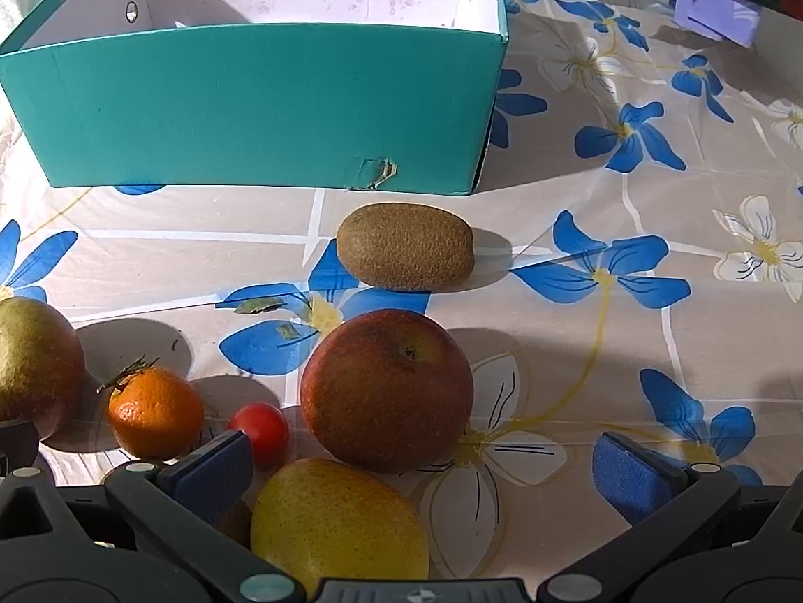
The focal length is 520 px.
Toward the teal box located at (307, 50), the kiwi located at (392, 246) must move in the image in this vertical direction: up.
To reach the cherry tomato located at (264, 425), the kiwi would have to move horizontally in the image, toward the left.
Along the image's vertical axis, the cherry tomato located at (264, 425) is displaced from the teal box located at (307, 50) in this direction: down.
